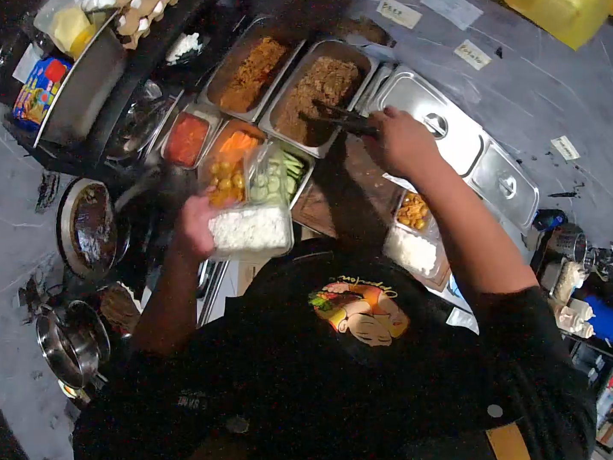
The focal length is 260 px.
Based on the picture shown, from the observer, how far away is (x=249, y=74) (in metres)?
0.63

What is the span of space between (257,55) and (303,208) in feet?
1.52

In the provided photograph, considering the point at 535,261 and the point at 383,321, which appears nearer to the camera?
the point at 383,321

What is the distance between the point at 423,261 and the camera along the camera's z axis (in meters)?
0.65

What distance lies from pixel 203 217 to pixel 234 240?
79 millimetres

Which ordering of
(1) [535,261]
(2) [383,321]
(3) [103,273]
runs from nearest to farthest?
(2) [383,321]
(3) [103,273]
(1) [535,261]

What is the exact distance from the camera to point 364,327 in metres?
0.24

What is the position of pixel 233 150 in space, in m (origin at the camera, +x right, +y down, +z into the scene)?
(-0.217, -0.233, 0.734)

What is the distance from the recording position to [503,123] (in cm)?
48.9

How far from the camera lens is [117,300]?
597mm

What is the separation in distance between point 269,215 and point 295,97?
1.079 ft

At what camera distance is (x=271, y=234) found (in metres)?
0.50

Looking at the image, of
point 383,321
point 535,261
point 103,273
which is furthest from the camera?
point 535,261

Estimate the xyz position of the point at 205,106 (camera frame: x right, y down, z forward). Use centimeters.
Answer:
(-28.7, -34.3, 63.9)

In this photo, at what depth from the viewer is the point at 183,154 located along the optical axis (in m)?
0.61

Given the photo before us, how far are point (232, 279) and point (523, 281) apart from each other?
134.7 centimetres

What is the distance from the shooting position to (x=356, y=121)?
1.868 ft

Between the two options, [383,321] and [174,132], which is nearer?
[383,321]

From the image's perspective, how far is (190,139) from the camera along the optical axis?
23.66 inches

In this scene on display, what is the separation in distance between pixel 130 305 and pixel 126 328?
8.4 centimetres

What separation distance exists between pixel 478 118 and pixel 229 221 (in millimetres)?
660

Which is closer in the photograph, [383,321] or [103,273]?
[383,321]

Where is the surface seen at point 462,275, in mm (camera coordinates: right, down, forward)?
(230, 68, 337)
